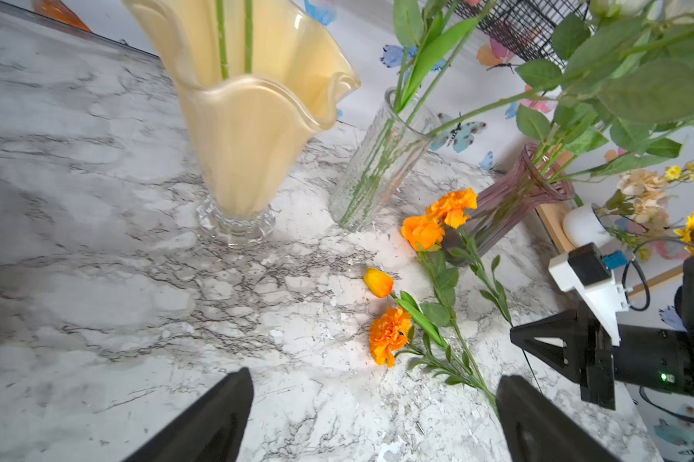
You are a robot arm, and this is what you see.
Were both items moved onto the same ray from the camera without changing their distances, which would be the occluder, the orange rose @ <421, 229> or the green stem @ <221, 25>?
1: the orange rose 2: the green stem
2

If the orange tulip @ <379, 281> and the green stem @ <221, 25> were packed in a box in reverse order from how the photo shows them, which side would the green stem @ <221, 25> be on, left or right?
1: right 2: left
1

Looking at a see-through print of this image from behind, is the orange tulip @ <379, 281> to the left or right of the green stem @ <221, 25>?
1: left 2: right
1

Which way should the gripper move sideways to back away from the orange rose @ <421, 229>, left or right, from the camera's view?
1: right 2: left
2

